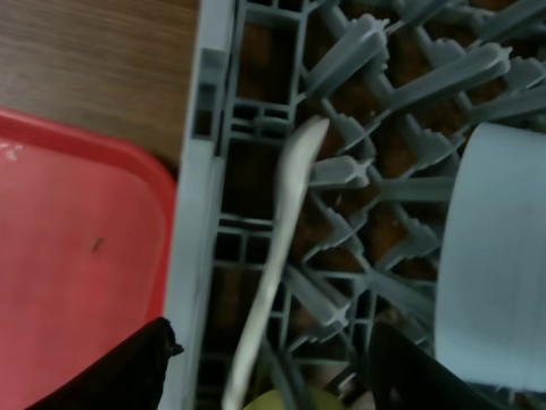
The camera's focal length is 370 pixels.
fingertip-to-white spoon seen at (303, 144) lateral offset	14 millimeters right
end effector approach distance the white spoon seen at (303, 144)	75 millimeters
